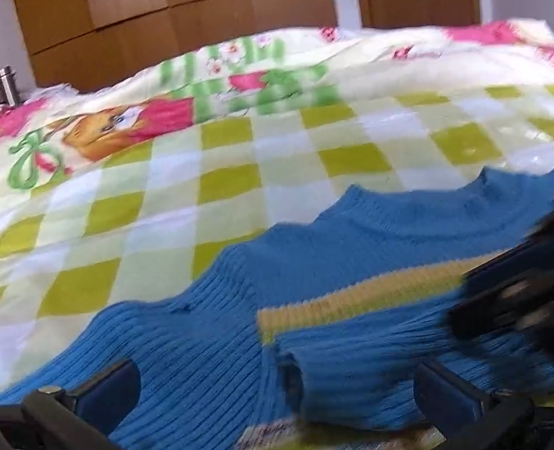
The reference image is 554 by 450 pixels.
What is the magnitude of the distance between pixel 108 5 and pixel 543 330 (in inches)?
91.35

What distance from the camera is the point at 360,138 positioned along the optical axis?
0.404 metres

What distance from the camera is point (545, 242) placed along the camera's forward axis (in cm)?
15.3

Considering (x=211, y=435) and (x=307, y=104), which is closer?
(x=211, y=435)

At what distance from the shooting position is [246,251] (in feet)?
0.855

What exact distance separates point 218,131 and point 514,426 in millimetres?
433

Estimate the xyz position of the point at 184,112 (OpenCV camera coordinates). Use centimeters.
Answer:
(-11.8, -14.7, 52.2)

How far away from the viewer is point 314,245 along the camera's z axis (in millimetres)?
260

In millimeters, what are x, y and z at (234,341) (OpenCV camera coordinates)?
(-21, 57, 201)

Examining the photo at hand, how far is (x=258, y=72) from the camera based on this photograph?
0.728 meters

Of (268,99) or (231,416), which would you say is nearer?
(231,416)

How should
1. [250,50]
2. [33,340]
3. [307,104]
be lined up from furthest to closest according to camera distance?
[250,50], [307,104], [33,340]

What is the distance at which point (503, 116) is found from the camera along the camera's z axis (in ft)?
1.287

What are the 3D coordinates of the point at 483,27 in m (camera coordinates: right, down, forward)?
(0.556, -0.549, 0.951)

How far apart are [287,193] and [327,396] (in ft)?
0.677

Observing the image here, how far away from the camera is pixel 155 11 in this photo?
191.2cm

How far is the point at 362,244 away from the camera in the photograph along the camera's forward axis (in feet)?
0.836

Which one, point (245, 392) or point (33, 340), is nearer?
point (245, 392)

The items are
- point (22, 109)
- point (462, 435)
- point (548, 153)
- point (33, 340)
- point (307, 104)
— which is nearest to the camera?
point (462, 435)

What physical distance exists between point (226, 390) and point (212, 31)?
2.152 metres

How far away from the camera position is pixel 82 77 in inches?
80.35

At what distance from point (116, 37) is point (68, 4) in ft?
1.146

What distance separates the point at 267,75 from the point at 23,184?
1.462 feet
